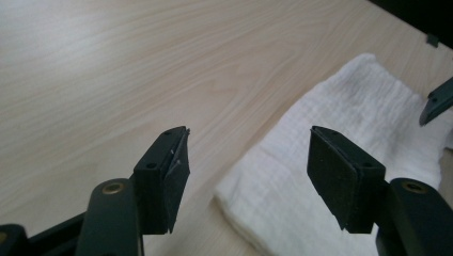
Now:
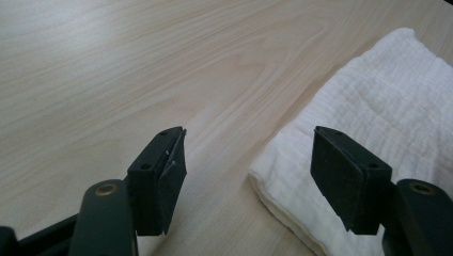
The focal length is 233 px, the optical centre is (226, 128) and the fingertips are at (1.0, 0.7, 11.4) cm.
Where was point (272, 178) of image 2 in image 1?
[234, 197]
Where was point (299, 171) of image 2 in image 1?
[261, 189]
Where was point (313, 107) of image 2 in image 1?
[278, 130]
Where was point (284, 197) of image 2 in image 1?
[245, 215]
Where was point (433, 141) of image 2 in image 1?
[388, 157]
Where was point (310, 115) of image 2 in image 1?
[274, 138]
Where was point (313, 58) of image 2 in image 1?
[283, 82]
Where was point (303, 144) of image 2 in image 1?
[267, 165]
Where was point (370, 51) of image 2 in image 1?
[335, 76]
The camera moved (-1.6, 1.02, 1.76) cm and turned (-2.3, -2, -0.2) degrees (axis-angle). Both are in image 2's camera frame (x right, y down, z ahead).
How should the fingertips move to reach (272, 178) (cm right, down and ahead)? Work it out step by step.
Same point in image 1: (234, 197)
Lens distortion: small
Corrected for the turn = (234, 197) rotated by (2.3, 2, 0.2) degrees = (242, 187)
Shift in x = 242 - 272 = -30 px
Pixels from centre = 242 - 226 = 16 px
Depth = (focal length * move right - pixels from centre * move ahead) / shift = (233 * (-1.6) - 16 * 1.76) / (-30) = (-372.8 - 28.16) / (-30) = -400.96 / (-30) = 13.4 cm
Right of the camera = (x - centre x) * depth / focal length = (272 - 226) * 13.4 / 233 = 2.6 cm
Down from the camera = (y - centre y) * depth / focal length = (178 - 128) * 13.4 / 233 = 2.9 cm
From the fingertips = (right, down, depth) - fingertips = (2.6, 2.9, 13.4) - (1.0, 0.7, 11.4) = (1.6, 2.2, 2.0) cm
Between the fingers? no
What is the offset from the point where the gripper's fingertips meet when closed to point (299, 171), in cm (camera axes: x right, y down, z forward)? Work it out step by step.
Same point in image 1: (261, 189)
Lens distortion: small
Corrected for the turn = (261, 189) rotated by (2.3, 2, 0.2) degrees = (269, 180)
Shift in x = 269 - 299 = -30 px
Pixels from centre = 269 - 226 = 43 px
Depth = (focal length * move right - pixels from centre * move ahead) / shift = (233 * (-1.6) - 43 * 1.76) / (-30) = (-372.8 - 75.68) / (-30) = -448.48 / (-30) = 14.9 cm
Right of the camera = (x - centre x) * depth / focal length = (299 - 226) * 14.9 / 233 = 4.7 cm
Down from the camera = (y - centre y) * depth / focal length = (171 - 128) * 14.9 / 233 = 2.7 cm
From the fingertips = (right, down, depth) - fingertips = (4.7, 2.7, 14.9) - (1.0, 0.7, 11.4) = (3.7, 2.0, 3.5) cm
Between the fingers? no
